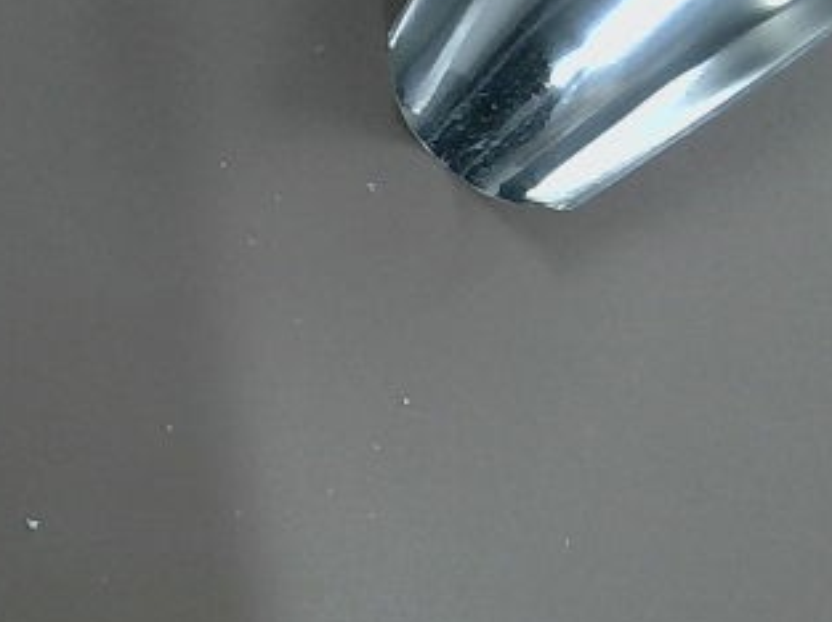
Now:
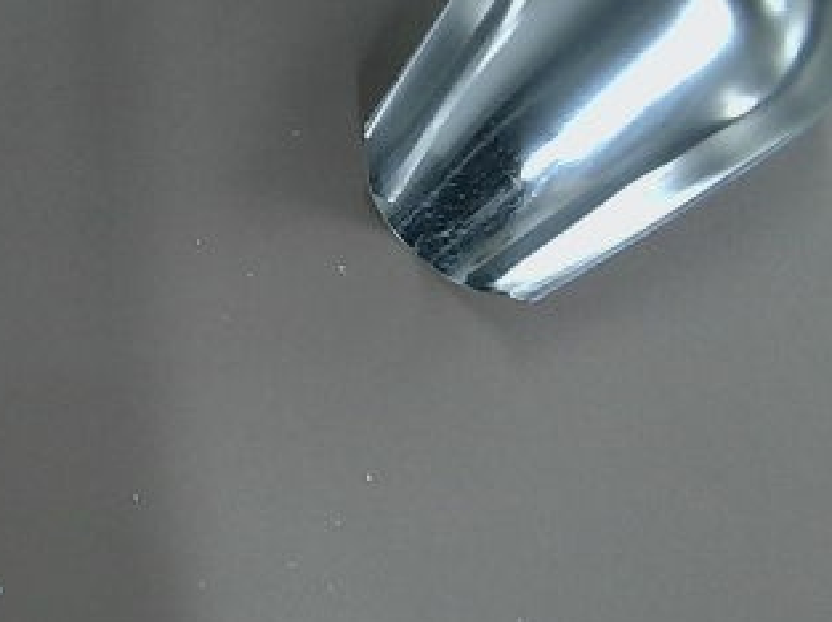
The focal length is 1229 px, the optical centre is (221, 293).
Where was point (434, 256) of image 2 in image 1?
[466, 169]
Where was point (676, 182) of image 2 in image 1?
[718, 77]
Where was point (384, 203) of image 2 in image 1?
[411, 115]
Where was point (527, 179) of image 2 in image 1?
[558, 86]
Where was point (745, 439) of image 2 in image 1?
[799, 349]
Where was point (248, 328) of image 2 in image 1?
[277, 251]
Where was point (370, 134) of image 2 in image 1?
[395, 43]
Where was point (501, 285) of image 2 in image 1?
[535, 196]
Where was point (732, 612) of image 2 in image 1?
[789, 529]
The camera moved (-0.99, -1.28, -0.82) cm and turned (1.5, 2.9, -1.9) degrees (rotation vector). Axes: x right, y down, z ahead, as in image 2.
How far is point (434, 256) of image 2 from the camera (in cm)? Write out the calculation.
Same point in image 1: (466, 169)
Lens distortion: small
Without the rotation = (466, 169) rotated by (-1.5, -2.9, 1.9) degrees = (405, 209)
Shift in y = 209 - 256 = -47 px
Pixels from centre = 209 - 293 = -84 px
Depth = (focal length × move down - pixels from centre × move ahead) / shift = (1229 × (-1.28) - (-84) × (-0.82)) / (-47) = (-1573.12 - 68.88) / (-47) = -1642 / (-47) = 34.9 cm
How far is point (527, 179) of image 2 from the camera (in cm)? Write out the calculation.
Same point in image 1: (558, 86)
Lens distortion: small
Without the rotation = (558, 86) rotated by (-1.5, -2.9, 1.9) degrees = (497, 131)
Shift in y = 131 - 179 = -48 px
Pixels from centre = 131 - 293 = -162 px
Depth = (focal length × move down - pixels from centre × move ahead) / shift = (1229 × (-1.28) - (-162) × (-0.82)) / (-48) = (-1573.12 - 132.84) / (-48) = -1705.96 / (-48) = 35.5 cm
